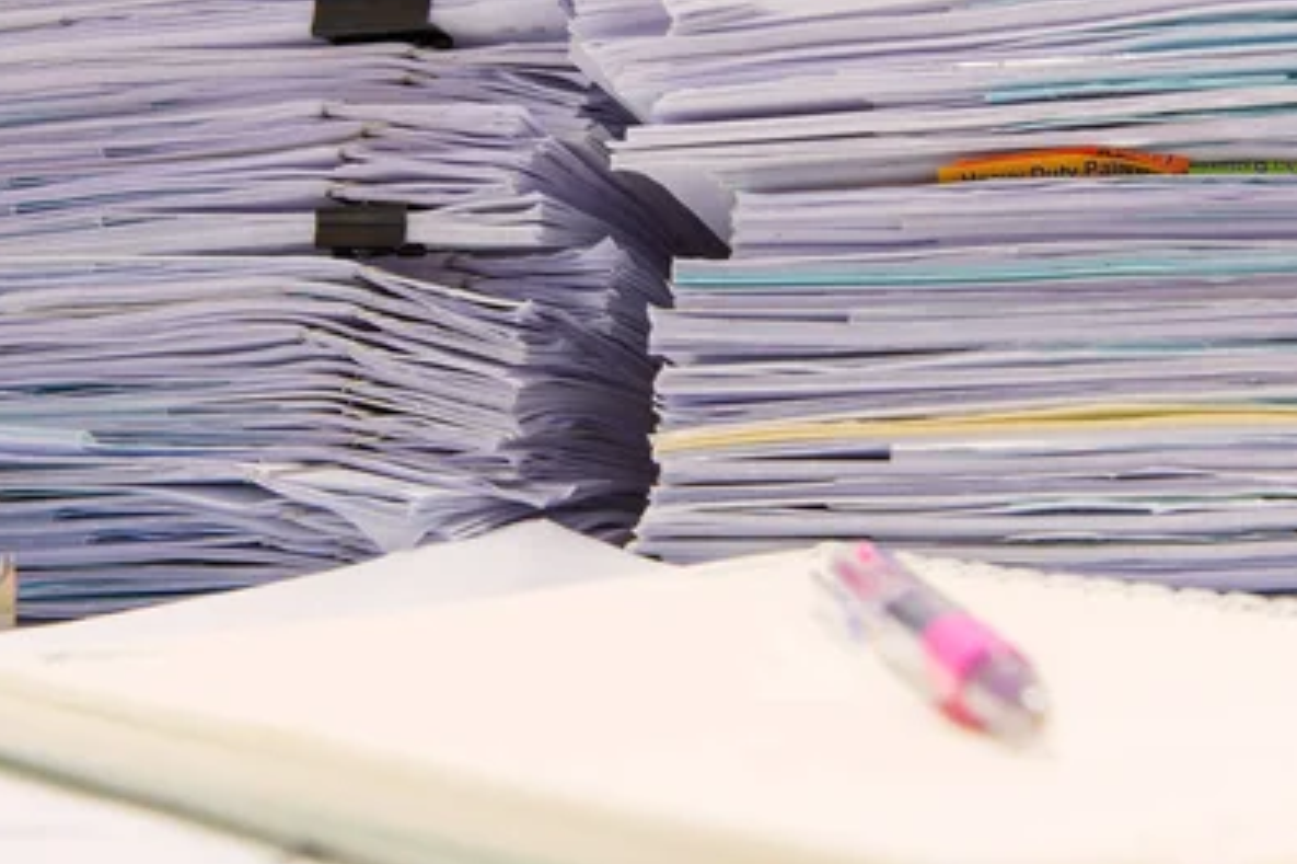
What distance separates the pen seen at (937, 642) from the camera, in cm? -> 47.0 centimeters.
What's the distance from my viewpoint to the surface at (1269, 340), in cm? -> 70.2 centimeters.
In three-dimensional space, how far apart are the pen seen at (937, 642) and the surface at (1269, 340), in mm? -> 280 millimeters.
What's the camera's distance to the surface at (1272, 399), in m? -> 0.696 meters.
